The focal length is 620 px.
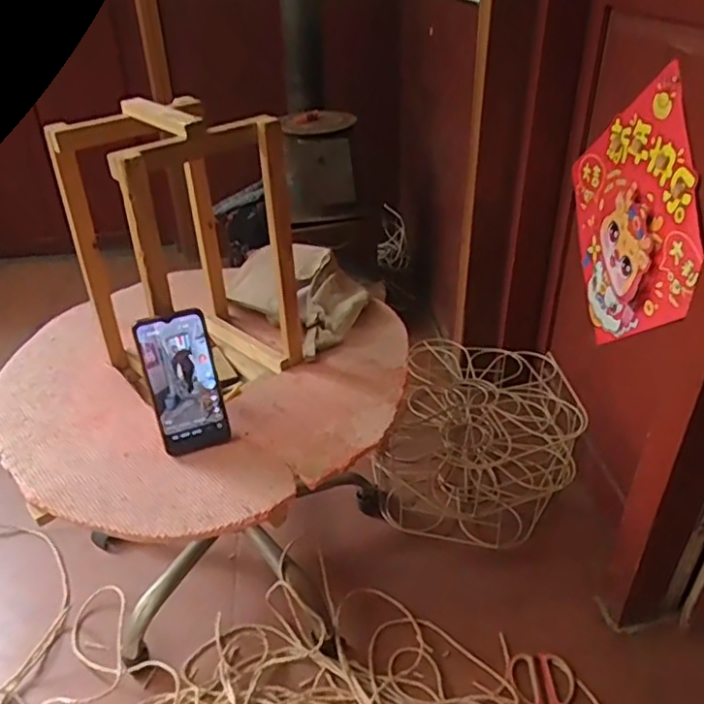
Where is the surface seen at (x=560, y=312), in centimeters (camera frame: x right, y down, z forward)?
(40.7, -7.7, 120.9)

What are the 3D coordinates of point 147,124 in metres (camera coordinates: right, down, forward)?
(-0.211, -0.235, 0.639)

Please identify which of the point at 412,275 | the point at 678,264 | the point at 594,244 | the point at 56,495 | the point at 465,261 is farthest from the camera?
the point at 412,275

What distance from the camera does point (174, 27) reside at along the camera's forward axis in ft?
5.009

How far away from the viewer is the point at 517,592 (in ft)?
3.169

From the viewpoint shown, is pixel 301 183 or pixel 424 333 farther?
pixel 424 333

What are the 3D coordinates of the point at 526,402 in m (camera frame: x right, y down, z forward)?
(0.329, 0.096, 1.168)

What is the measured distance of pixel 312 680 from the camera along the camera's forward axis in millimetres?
872

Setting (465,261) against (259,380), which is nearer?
(259,380)

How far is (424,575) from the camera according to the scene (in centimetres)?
101.2

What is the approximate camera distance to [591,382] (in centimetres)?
107.1

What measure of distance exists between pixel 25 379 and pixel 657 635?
969mm

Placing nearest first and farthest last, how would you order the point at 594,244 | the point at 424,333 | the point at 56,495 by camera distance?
the point at 56,495 < the point at 594,244 < the point at 424,333

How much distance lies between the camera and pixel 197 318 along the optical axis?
0.664 meters

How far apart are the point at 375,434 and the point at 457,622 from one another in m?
0.413

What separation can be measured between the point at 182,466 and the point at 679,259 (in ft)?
2.180

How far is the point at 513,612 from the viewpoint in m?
0.944

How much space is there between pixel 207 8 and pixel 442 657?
4.795 ft

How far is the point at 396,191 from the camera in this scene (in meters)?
1.848

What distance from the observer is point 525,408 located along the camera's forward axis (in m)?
1.167

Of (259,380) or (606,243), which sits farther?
(606,243)

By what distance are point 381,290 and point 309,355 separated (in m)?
0.705

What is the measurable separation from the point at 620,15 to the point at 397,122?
3.250 ft
